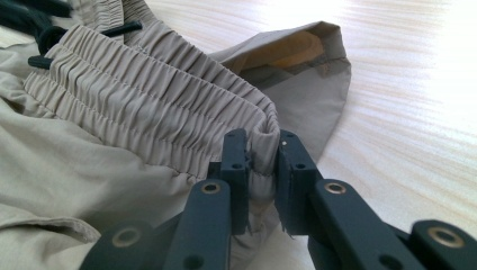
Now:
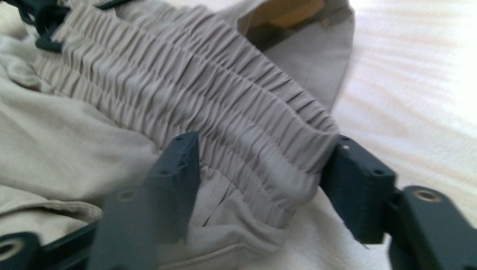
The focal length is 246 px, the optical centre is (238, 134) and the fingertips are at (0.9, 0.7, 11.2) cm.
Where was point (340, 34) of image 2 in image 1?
[336, 84]
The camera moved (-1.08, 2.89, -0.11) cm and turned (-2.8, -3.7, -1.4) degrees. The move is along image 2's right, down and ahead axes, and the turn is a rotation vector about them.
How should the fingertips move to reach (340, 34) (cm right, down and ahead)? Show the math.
Match in image 1: (336, 84)
Lens distortion: small
Corrected for the turn = (336, 84) rotated by (2.8, 3.7, 1.4) degrees = (358, 72)
Shift in y = 72 - 34 = 38 px
Pixels from centre = 72 - 134 = -62 px
Depth = (focal length * move down - pixels from centre * move ahead) / shift = (246 * 2.89 - (-62) * (-0.11)) / 38 = (710.94 - 6.82) / 38 = 704.12 / 38 = 18.5 cm
Right of the camera ~ 7.8 cm
Down from the camera ~ -7.6 cm
Offset = (right, down, depth) - fingertips = (7.8, -7.6, 18.5) - (0.9, 0.7, 11.2) = (6.9, -8.3, 7.3) cm
If I closed now, would that point be between the fingertips? no
